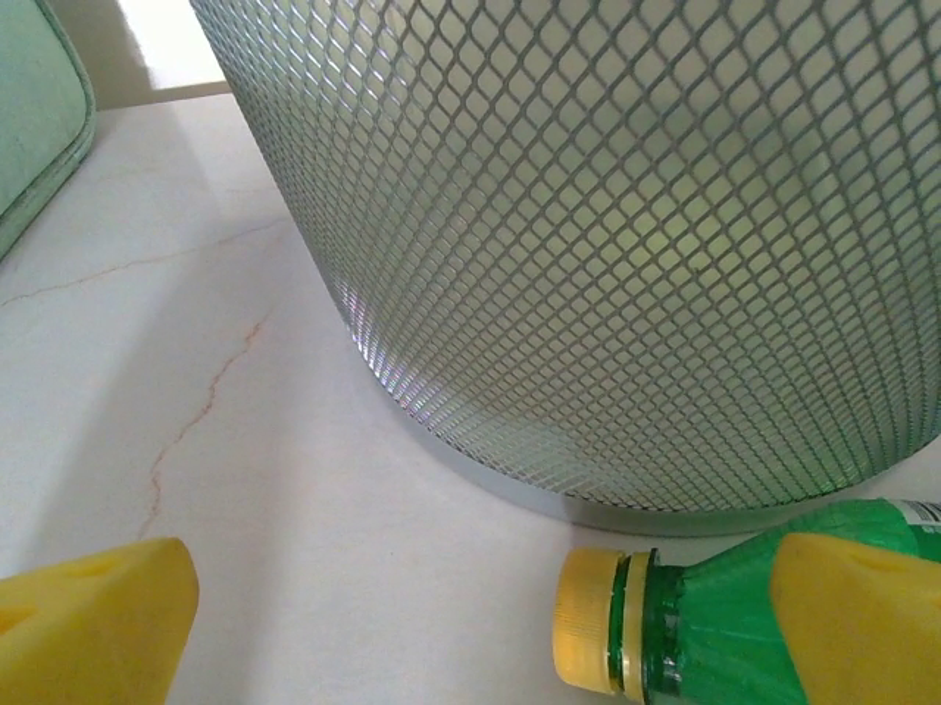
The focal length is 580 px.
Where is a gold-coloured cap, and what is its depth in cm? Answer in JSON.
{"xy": [585, 579], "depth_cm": 12.3}
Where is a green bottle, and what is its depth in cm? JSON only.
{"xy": [652, 632], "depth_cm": 11.5}
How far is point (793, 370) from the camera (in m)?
0.099
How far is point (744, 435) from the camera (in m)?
0.115
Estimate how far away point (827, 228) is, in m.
0.075
